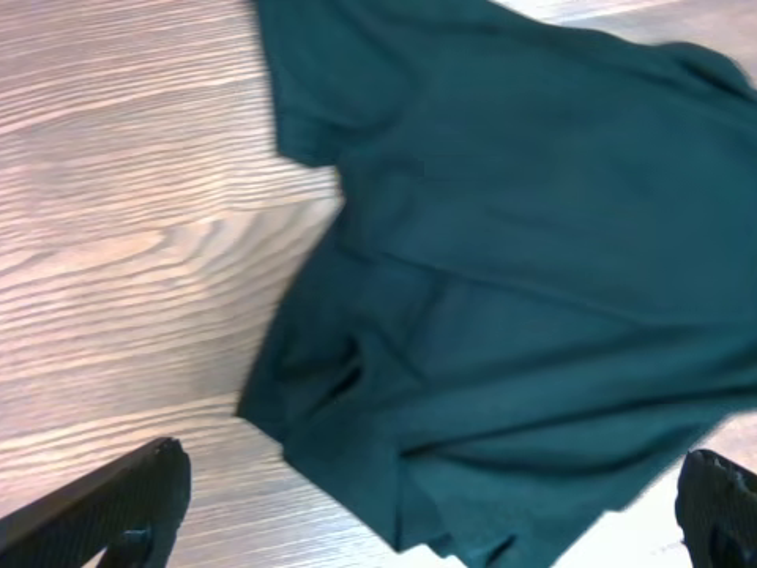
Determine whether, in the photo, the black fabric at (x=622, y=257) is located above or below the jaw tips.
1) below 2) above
2
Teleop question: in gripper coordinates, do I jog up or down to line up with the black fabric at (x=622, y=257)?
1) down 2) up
1
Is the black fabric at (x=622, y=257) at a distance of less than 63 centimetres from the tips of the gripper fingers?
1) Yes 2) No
1
